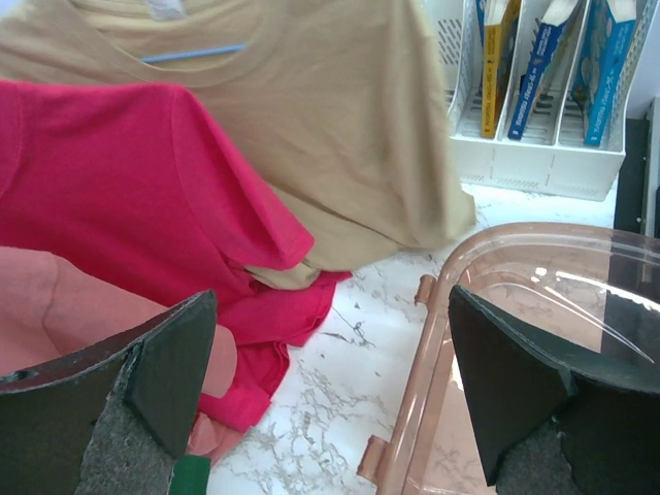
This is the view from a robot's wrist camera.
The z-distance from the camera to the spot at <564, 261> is 48.2 centimeters.
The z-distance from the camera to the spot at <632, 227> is 57.1 centimeters.
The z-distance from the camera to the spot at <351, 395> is 50.1 centimeters.
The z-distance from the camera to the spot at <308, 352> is 54.7 centimeters.
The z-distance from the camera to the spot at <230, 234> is 39.4 centimeters.
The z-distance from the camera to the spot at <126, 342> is 9.4 centimeters.
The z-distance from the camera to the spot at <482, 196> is 64.2 centimeters.
